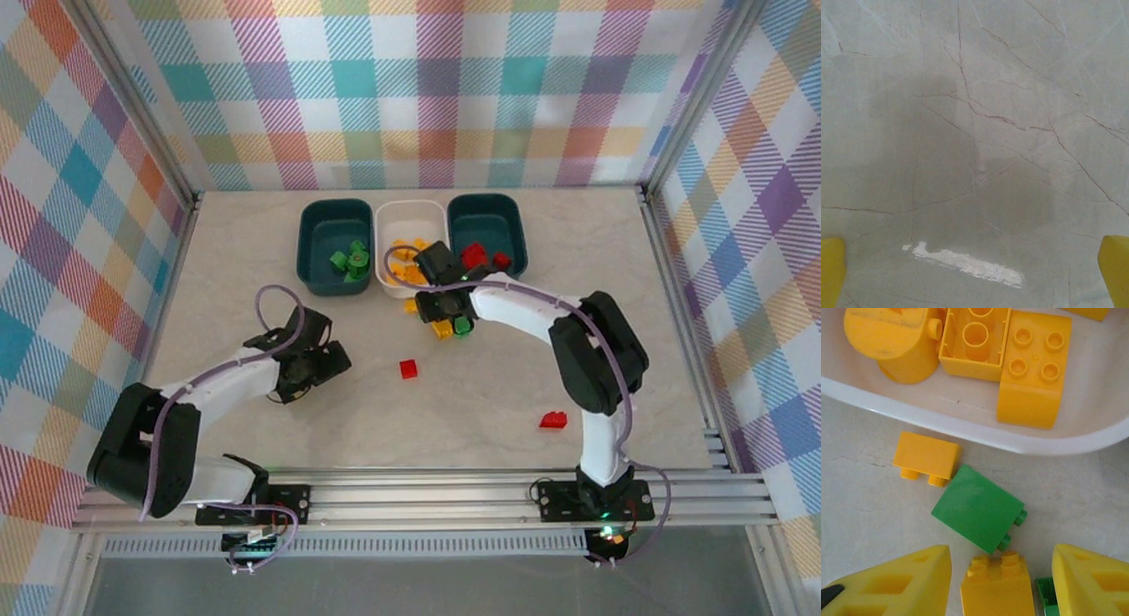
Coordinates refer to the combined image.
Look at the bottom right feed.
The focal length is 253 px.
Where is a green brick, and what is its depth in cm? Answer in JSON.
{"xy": [980, 508], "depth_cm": 12.9}
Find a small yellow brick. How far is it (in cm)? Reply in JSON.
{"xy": [925, 455], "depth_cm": 13.1}
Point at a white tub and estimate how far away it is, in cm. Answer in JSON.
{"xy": [1064, 445], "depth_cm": 8.0}
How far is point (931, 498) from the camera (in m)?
0.145
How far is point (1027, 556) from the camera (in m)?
0.142
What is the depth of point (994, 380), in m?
0.141
